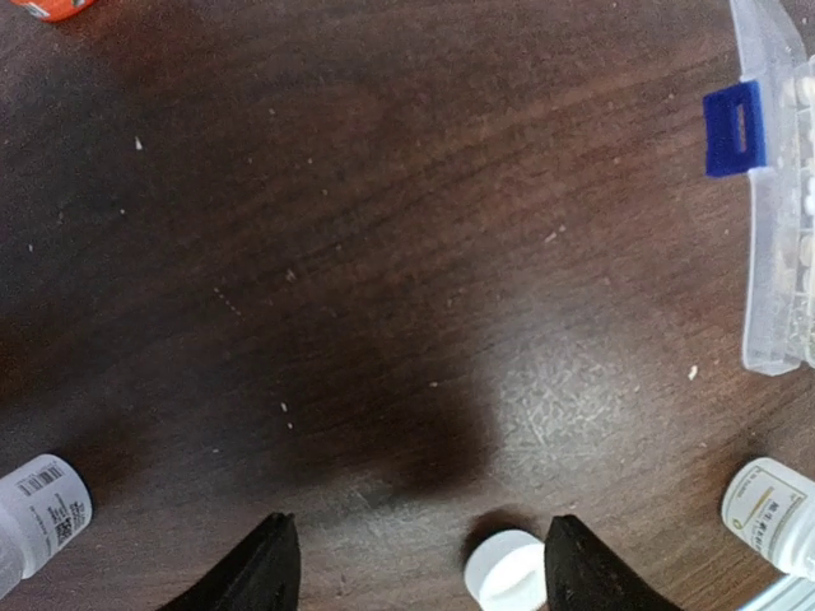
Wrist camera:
Q: If the picture were flipped upside down, would the blue latch be above the white bottle at (x=768, y=505)?
A. no
B. yes
A: A.
Q: Looking from the camera, where would a wedge on the blue latch stop it from drifting sideways into the white cap at (x=504, y=575), right or left?
A. left
B. right
A: A.
Q: If the arm swaps the places of the white cap at (x=504, y=575) and the blue latch, which way does the white cap at (x=504, y=575) travel in the image, right or left?
A. left
B. right
A: B.
Q: Zoomed in at the bottom of this image and scrolling up, which of the white bottle at (x=768, y=505) or the blue latch comes into view first?
A. the white bottle
B. the blue latch
A: A.
